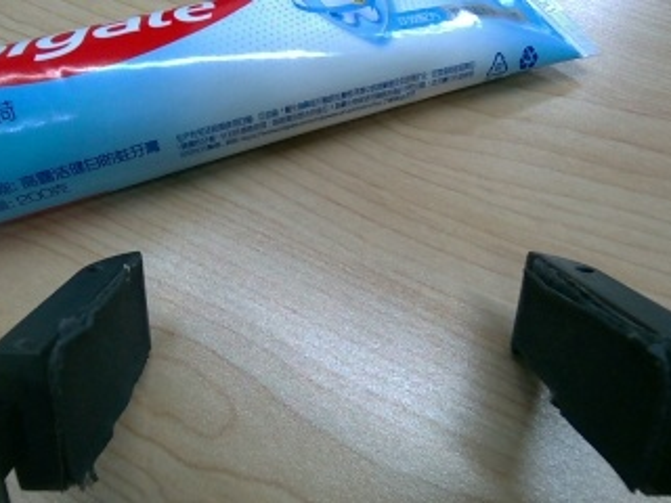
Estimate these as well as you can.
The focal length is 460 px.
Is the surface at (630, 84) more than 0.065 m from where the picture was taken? yes
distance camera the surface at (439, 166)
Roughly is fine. approx. 0.13 m
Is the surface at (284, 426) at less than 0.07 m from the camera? no
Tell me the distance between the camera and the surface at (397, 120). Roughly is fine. approx. 0.14 m
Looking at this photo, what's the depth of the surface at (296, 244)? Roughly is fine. approx. 0.12 m
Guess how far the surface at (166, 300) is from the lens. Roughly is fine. approx. 0.11 m
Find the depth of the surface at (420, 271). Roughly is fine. approx. 0.11 m
